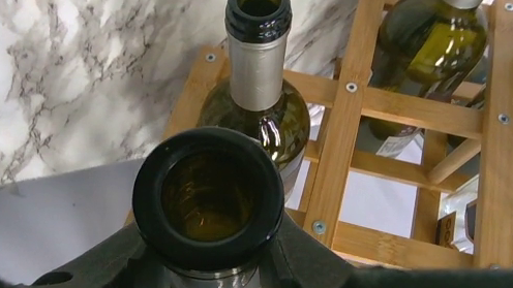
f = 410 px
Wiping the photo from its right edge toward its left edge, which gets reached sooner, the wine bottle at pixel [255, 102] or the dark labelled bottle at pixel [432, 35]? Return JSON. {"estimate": "the dark labelled bottle"}
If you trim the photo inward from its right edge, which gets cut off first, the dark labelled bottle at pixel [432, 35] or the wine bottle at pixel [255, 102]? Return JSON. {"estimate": "the dark labelled bottle"}
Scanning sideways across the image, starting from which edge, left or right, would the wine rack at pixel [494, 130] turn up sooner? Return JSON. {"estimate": "right"}
